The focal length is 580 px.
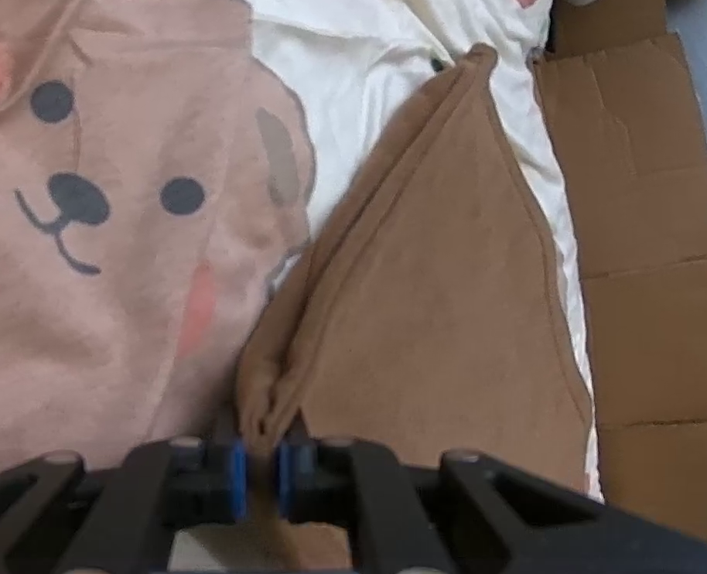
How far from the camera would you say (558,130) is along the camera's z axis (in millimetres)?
721

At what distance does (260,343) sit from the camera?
6.17 inches

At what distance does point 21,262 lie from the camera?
0.348 feet

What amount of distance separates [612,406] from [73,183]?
2.503 feet

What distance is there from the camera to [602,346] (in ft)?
2.383

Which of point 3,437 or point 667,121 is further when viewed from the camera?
point 667,121

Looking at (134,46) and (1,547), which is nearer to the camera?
(1,547)

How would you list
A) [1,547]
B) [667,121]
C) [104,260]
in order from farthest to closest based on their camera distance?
1. [667,121]
2. [104,260]
3. [1,547]

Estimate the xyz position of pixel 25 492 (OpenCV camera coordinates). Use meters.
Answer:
(-0.047, 0.031, 0.069)

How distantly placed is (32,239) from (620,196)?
2.394 feet

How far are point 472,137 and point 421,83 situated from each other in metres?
0.041

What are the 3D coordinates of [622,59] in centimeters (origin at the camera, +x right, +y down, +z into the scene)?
(36.7, -29.3, 65.3)

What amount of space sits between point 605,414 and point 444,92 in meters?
0.608

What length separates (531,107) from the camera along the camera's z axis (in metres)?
0.518

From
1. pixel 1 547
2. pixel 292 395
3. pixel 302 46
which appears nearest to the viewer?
pixel 1 547

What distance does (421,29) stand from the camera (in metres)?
0.316

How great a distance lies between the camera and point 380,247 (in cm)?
21.4

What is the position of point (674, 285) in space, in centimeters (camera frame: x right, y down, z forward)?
(42.6, -0.1, 66.7)

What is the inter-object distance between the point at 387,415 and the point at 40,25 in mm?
172

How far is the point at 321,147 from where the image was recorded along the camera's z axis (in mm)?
215

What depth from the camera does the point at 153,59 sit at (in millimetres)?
139

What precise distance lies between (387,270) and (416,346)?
3.6cm

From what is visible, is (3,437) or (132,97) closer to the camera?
(3,437)
